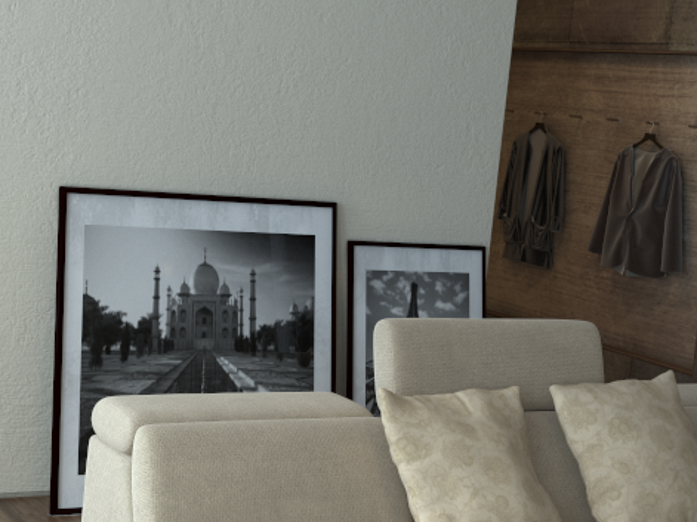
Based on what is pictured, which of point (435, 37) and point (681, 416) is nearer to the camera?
point (681, 416)

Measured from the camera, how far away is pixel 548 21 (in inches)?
319

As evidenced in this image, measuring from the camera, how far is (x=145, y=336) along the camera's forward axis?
4.79 meters

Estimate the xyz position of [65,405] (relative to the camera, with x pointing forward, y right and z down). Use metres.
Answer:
(4.62, -1.00, 0.51)

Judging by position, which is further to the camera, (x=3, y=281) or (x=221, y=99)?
(x=221, y=99)

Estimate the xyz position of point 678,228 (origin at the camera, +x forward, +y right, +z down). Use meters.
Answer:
(7.29, 1.75, -0.18)

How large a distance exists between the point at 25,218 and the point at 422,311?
1.77m

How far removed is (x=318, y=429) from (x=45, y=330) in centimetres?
156

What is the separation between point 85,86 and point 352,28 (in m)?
1.17

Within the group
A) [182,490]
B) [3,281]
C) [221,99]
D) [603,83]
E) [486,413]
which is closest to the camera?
[182,490]

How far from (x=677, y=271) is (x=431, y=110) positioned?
2360 millimetres

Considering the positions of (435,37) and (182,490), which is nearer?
(182,490)

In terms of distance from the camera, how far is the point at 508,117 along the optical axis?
28.0 feet

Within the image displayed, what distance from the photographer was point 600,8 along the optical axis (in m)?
7.74

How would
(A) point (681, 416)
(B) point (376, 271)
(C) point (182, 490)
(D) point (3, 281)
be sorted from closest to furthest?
(C) point (182, 490)
(A) point (681, 416)
(D) point (3, 281)
(B) point (376, 271)

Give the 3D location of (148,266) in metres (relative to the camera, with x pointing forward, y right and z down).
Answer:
(4.80, -0.73, 0.02)

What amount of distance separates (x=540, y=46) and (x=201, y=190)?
3785 mm

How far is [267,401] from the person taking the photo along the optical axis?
363 cm

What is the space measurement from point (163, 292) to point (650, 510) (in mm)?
1900

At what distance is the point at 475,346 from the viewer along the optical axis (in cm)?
385

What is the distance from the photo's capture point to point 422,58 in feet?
17.8

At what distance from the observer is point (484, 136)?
5661 mm

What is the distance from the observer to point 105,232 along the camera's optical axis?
4.71 metres
